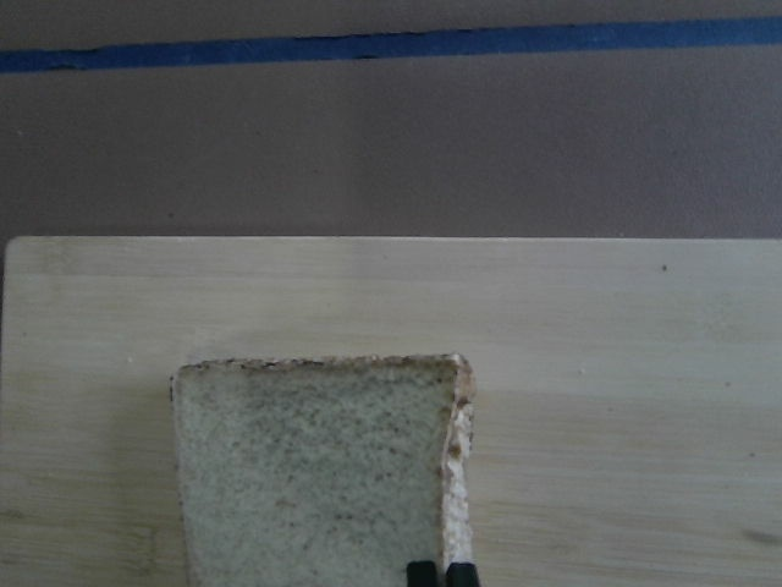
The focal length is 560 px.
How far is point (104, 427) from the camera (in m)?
0.220
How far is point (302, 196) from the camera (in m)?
0.230
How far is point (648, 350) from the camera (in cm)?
19.8
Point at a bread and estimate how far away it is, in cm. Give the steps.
Position in the image: (321, 467)
Edge pixels: (179, 474), (463, 470)
Apparent size = √((463 − 179)² + (474 − 470)²) = 284 px
True size ≈ 8.5 cm
Depth = focal length × true size / apparent size = 560 × 8.5 / 284 = 16.8 cm
